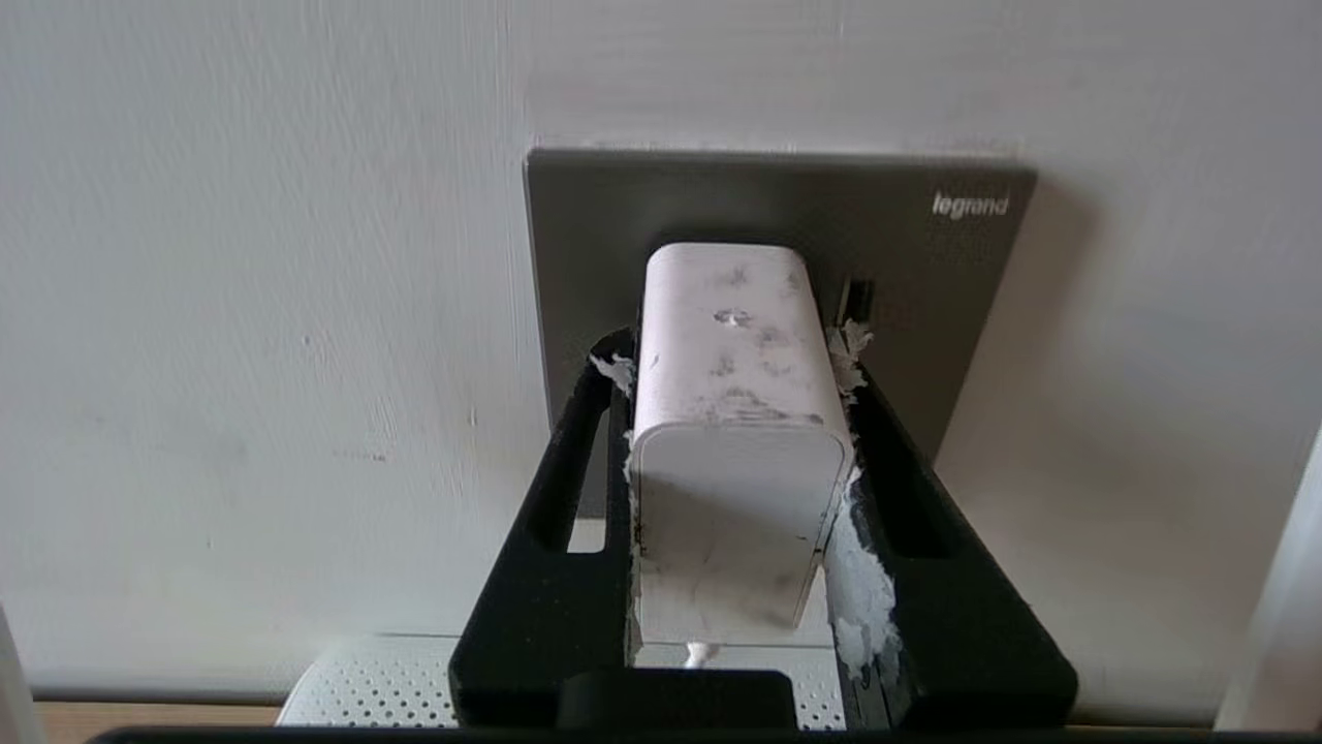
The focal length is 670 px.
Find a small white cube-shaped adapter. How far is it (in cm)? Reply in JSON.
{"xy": [741, 430], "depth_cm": 8.5}
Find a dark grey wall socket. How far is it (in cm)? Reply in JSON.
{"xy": [896, 223], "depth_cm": 11.6}
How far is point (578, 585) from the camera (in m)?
0.076
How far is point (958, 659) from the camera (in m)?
0.067
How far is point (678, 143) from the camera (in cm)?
11.7
